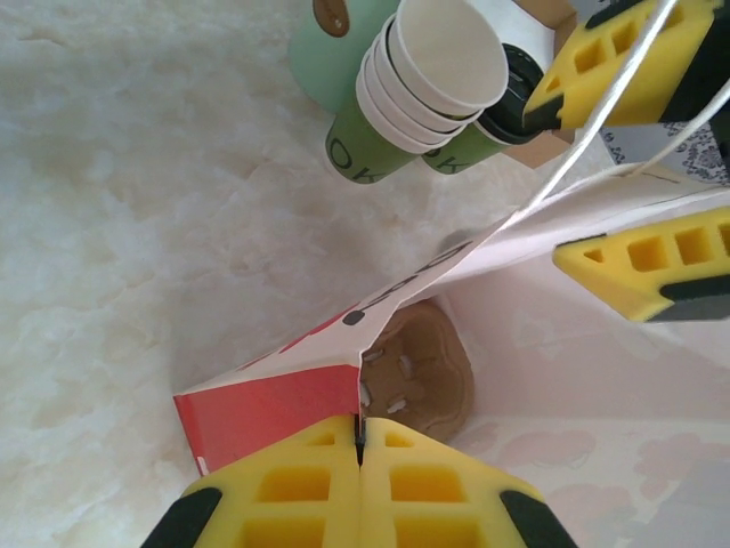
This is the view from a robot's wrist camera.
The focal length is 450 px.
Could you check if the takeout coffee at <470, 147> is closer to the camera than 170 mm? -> nope
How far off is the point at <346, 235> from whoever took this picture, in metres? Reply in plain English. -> The camera sees the point at <346, 235> at a depth of 0.402 m.
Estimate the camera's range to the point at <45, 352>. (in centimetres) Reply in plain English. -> The camera is separated from the point at <45, 352> by 28.4 cm.
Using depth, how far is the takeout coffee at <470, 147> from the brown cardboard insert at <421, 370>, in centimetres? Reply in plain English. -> The takeout coffee at <470, 147> and the brown cardboard insert at <421, 370> are 19.9 cm apart.
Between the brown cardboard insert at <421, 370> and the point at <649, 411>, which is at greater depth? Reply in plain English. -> Seen from the camera, of the brown cardboard insert at <421, 370> and the point at <649, 411> the further one is the brown cardboard insert at <421, 370>.
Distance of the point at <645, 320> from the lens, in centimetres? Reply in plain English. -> The point at <645, 320> sits 14.9 cm from the camera.
